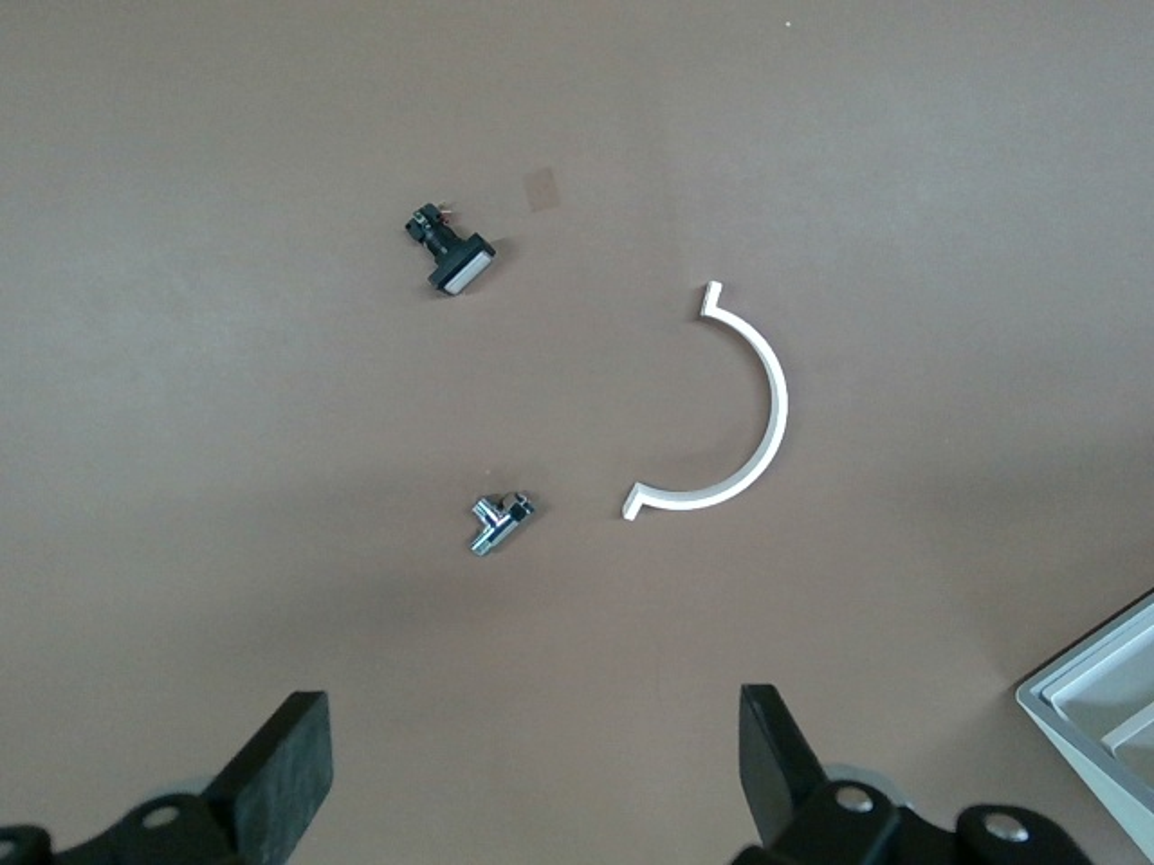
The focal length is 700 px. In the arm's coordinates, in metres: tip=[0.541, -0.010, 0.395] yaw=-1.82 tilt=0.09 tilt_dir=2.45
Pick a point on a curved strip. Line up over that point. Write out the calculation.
Curved strip: at (642, 494)
Going straight down, the gripper lands at: (590, 431)
Error right in the picture ≈ 0.041 m
Error up in the picture ≈ -0.048 m
Picture right, in the arm's axes = (cos(yaw), sin(yaw)) = (cos(-1.82), sin(-1.82)) = (-0.247, -0.969)
Picture up, in the arm's axes = (-sin(yaw), cos(yaw)) = (0.969, -0.247)
Move = error right * picture right + error up * picture up = 0.041 * (-0.247, -0.969) + (-0.048) * (0.969, -0.247) = (-0.057, -0.028) m
New position = tip + move = (0.541, -0.010) + (-0.057, -0.028) = (0.484, -0.038) m
Distance to move = sqrt((-0.057)^2 + (-0.028)^2) = 0.064 m
Lined up already (within 0.02 m)? 0.064 >= 0.02, so no
